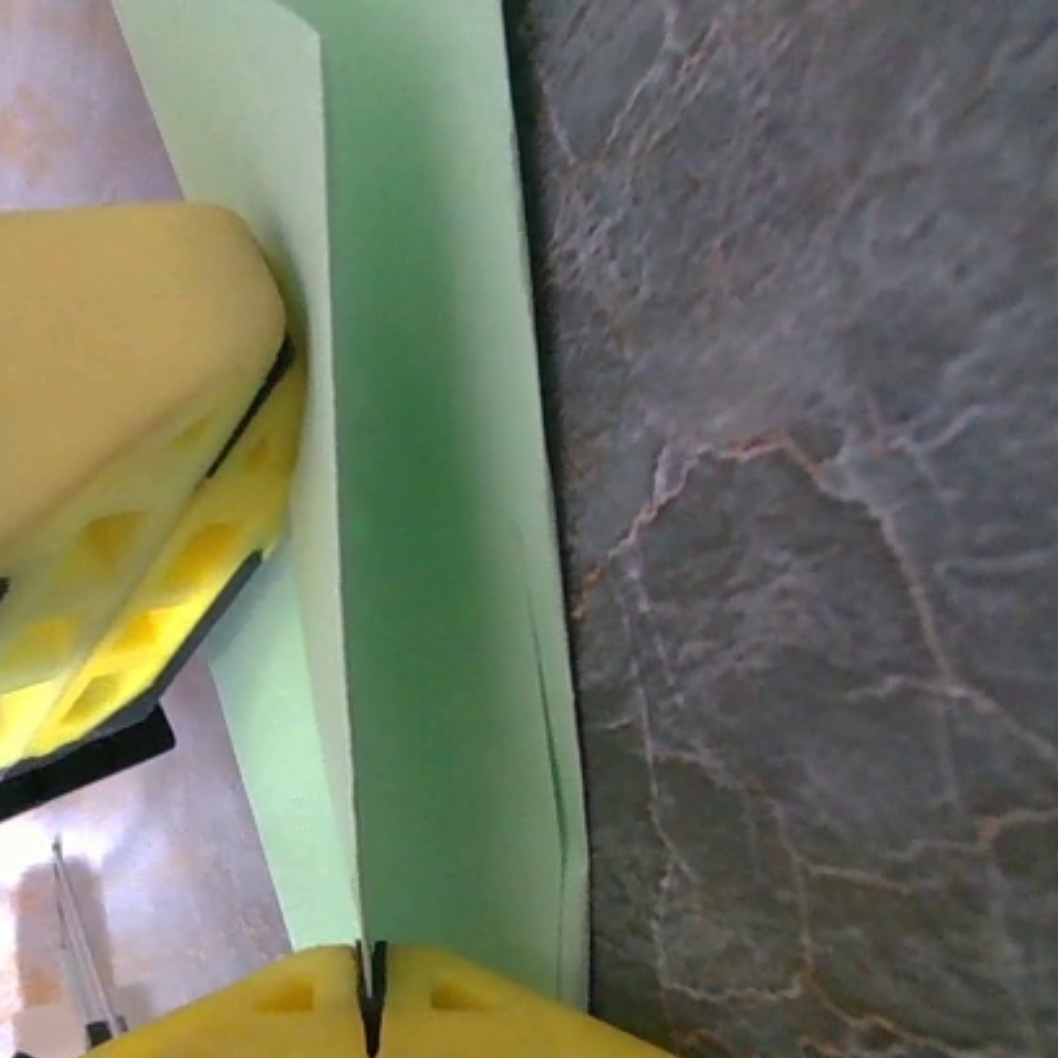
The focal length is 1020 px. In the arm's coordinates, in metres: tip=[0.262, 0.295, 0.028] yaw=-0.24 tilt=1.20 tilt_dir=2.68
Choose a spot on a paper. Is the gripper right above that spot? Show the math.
Paper: pixel (438, 747)
Going straight down, the gripper lands at: (516, 965)
Gap right in the image: about -0.004 m
Gap up in the image: about 0.023 m
Image right, in the arm's axes = (cos(yaw), sin(yaw)) = (cos(-0.24), sin(-0.24)) = (0.971, -0.238)
Image up, in the arm's axes = (-sin(yaw), cos(yaw)) = (0.238, 0.971)
Move = gap right * image right + gap up * image up = -0.004 * (0.971, -0.238) + 0.023 * (0.238, 0.971) = (0.002, 0.023) m
Goal = tip + move = (0.262, 0.295) + (0.002, 0.023) = (0.264, 0.318) m
Length of the move = sqrt(0.002^2 + 0.023^2) = 0.023 m
Lined up (within 0.02 m)? 0.023 >= 0.02, so no
